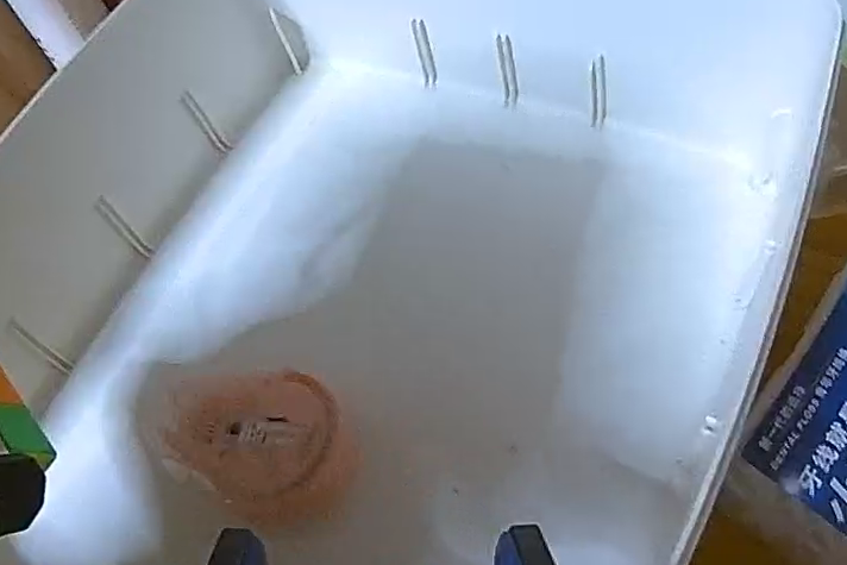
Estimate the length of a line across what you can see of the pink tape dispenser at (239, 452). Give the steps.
Real size ≈ 6.0 cm
Endpoints: (169, 457), (351, 445)
Apparent size = sqrt((351 - 169)^2 + (457 - 445)^2) = 182 px
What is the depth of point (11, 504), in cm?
14.8
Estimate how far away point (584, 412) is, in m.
0.21
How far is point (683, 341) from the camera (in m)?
0.21
